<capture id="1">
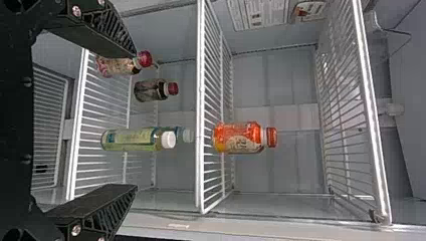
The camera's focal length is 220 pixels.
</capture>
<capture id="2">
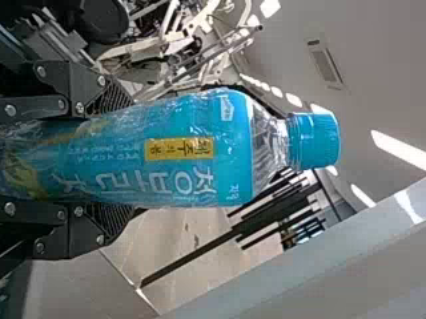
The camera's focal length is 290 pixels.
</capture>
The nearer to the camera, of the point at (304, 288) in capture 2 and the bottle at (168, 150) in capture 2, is the bottle at (168, 150) in capture 2.
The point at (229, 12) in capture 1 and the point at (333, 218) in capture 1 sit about 19.8 in from each other.
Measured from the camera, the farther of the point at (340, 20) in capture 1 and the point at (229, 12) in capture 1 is the point at (229, 12) in capture 1.
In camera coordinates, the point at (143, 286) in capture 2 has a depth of 48.5 in.
